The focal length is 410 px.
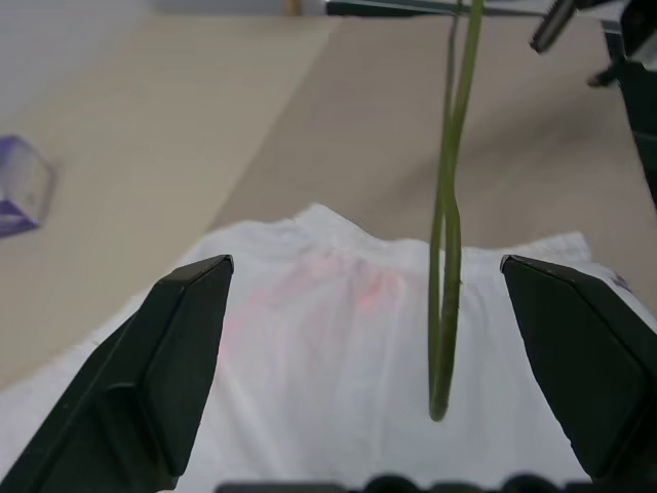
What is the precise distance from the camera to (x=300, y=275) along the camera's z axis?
303mm

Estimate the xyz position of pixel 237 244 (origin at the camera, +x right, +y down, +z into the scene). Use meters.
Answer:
(-0.067, -0.002, 0.313)

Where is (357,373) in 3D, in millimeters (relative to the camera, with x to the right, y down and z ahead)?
(21, 79, 254)

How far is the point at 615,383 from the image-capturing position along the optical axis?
0.065 m

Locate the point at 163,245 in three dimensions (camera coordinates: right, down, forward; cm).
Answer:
(-14.4, -0.2, 36.1)

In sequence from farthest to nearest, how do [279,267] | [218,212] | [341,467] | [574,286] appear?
[218,212], [279,267], [341,467], [574,286]

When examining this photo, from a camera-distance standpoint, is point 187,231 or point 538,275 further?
point 187,231

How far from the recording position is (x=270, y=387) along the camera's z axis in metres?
0.248

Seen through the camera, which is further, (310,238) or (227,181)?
(227,181)

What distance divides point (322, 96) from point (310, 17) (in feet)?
0.886

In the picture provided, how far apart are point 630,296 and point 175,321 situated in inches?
11.76

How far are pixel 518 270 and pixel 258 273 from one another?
0.754 ft

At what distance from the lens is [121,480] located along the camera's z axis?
0.201 ft

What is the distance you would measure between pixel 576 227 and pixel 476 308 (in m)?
0.130

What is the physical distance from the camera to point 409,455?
0.733 feet

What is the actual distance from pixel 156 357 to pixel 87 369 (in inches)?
0.43

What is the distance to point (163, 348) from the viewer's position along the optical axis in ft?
0.213

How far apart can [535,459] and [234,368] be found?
0.182 metres

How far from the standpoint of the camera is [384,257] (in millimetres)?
306

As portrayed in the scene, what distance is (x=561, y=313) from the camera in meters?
0.080

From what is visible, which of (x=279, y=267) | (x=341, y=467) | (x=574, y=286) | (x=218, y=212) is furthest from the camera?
(x=218, y=212)

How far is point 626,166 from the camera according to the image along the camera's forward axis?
368 millimetres

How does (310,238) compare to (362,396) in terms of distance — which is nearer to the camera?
(362,396)
